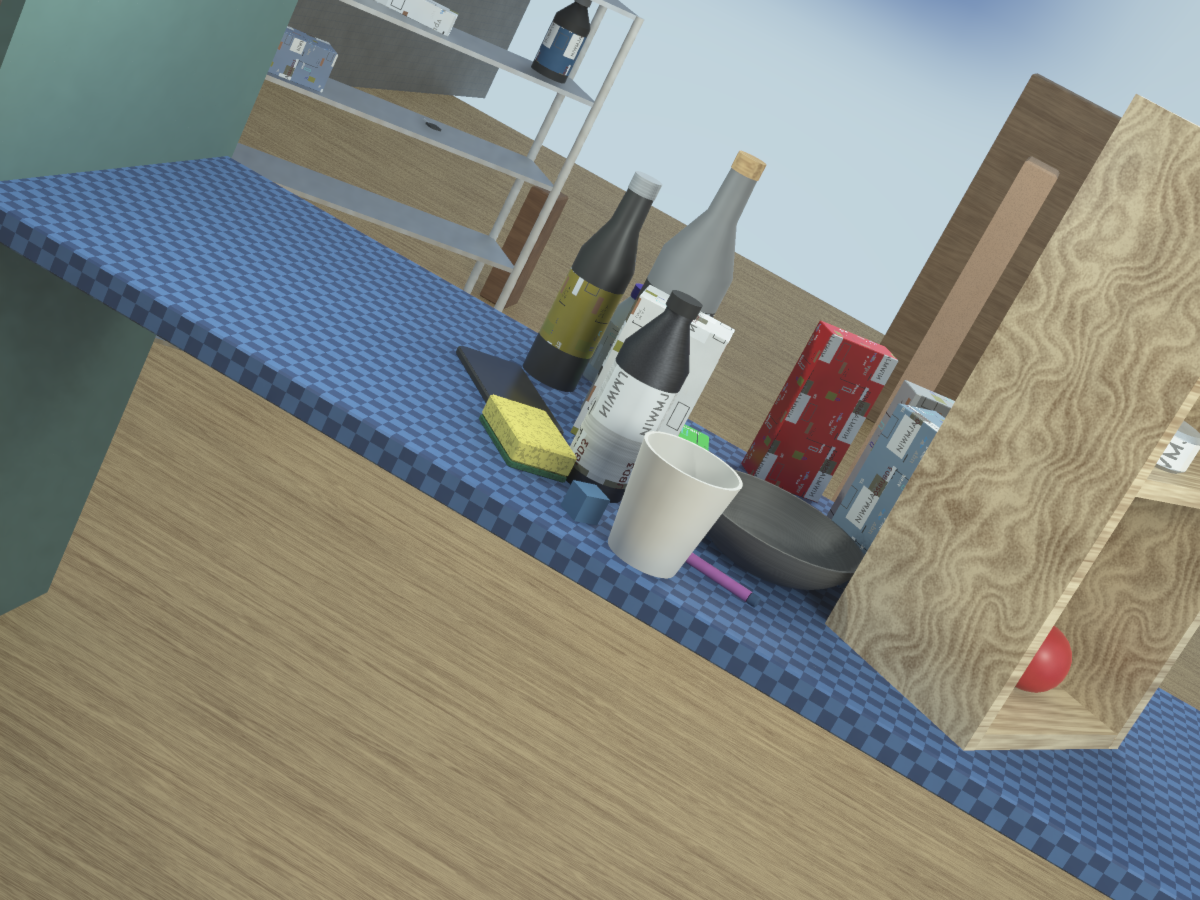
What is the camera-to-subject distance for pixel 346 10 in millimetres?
5505

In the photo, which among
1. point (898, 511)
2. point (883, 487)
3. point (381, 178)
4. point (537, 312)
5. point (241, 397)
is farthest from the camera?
point (381, 178)

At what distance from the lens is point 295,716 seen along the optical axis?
225.9 cm

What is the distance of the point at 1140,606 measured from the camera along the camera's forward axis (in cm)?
164.7

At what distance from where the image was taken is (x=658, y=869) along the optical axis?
7.668 ft

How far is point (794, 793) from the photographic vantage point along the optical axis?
272.0 centimetres

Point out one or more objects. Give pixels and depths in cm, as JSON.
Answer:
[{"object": "cube", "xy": [585, 502], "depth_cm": 153.6}]

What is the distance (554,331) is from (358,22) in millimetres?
4026

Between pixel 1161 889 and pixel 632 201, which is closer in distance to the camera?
pixel 1161 889

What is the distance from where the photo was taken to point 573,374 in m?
1.846

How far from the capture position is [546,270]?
15.897 feet

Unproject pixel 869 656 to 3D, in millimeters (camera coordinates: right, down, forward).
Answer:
(233, 178, 1564)

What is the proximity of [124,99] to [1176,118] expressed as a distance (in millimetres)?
979

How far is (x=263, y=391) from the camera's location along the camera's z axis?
154.2 cm

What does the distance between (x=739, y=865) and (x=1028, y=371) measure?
1.158 meters

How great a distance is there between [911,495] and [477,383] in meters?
0.436

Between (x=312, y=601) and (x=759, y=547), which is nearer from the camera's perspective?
(x=759, y=547)

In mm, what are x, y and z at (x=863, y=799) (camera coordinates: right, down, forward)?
(409, 543, 2814)
